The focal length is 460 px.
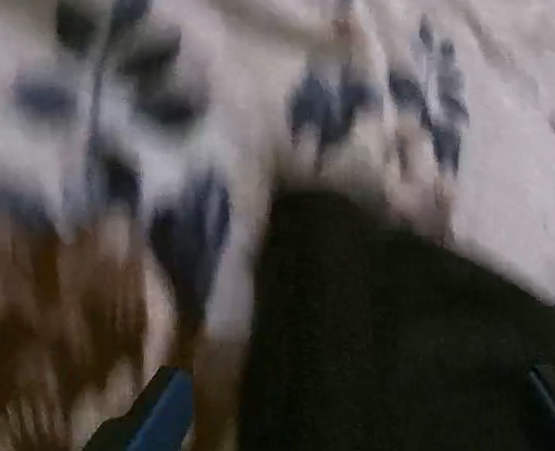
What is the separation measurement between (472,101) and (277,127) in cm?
13.5

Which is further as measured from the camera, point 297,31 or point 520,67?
point 520,67

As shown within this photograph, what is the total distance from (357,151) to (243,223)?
6.2cm

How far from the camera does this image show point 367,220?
0.18 metres

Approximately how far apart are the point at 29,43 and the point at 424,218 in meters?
0.17

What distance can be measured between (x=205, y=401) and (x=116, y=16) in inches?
4.92

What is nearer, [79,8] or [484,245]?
[79,8]

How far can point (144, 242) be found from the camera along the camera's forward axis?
0.13m

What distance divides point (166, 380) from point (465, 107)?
0.21m

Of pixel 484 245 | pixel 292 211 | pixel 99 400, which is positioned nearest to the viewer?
pixel 99 400

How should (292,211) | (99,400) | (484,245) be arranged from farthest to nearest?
(484,245) → (292,211) → (99,400)

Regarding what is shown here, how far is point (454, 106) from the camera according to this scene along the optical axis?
0.23m

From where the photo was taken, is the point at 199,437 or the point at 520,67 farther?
the point at 520,67

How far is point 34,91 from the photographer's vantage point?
11.7cm

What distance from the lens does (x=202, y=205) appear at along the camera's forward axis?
14.4cm

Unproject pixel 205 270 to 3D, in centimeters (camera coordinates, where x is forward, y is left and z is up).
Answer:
(14.3, 2.3, -1.4)

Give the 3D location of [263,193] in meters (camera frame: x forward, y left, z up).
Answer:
(0.158, 0.005, 0.011)

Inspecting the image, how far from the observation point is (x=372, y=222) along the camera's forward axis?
181 millimetres

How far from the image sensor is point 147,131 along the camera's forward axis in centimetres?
13.5

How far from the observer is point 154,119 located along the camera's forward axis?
0.14 m

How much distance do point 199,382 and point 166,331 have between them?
20mm

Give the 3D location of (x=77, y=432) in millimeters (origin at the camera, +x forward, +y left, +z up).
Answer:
(109, 57, -55)

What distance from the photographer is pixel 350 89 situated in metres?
0.19
